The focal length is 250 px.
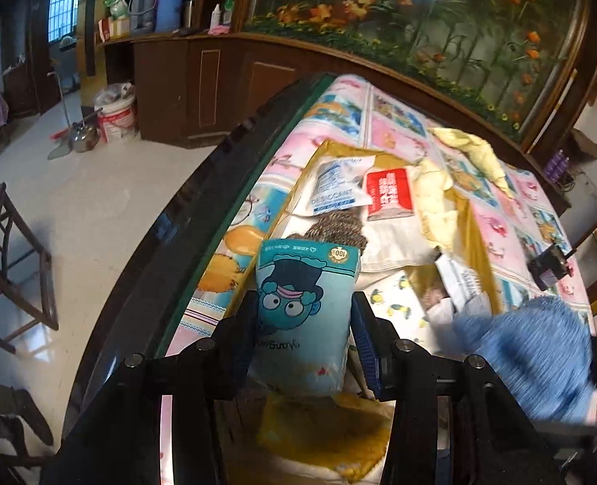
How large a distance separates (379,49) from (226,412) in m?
1.410

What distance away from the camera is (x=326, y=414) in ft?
0.326

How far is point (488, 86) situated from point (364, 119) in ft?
4.096

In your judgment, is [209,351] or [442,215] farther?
[442,215]

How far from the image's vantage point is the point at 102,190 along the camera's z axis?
3.444 ft

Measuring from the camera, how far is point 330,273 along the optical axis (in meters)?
0.114

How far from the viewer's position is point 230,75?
110.8 cm

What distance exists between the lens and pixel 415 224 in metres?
0.180

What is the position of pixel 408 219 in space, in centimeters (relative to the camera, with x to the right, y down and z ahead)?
(8.7, -1.8, 18.2)

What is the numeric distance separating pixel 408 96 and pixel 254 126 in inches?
43.31

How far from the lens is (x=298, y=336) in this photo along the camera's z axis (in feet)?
0.339

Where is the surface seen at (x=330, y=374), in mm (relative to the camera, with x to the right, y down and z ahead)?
(14, 58, 98)

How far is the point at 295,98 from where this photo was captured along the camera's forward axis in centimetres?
37.8

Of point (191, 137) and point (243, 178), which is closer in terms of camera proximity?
point (243, 178)

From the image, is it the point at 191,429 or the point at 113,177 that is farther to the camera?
the point at 113,177

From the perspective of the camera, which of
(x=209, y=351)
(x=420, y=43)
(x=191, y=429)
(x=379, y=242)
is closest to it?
(x=191, y=429)

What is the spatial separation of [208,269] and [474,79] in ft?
5.028

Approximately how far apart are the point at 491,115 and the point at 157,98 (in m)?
1.938

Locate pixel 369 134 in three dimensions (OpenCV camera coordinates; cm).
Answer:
(10.9, -16.7, 34.9)

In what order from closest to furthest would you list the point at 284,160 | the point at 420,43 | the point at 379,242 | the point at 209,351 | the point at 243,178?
the point at 209,351 < the point at 379,242 < the point at 243,178 < the point at 284,160 < the point at 420,43

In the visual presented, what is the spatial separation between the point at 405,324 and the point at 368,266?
0.059m

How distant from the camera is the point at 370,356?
0.251ft

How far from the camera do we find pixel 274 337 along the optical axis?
4.09 inches
